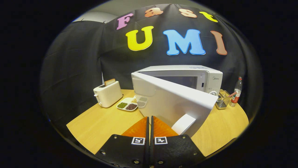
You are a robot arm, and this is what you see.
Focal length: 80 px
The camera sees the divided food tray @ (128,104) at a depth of 50 cm.
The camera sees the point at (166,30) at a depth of 50 cm.
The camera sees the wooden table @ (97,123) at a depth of 31 cm.
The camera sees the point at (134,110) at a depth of 45 cm.
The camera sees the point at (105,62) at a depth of 79 cm.
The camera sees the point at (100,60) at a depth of 78 cm.
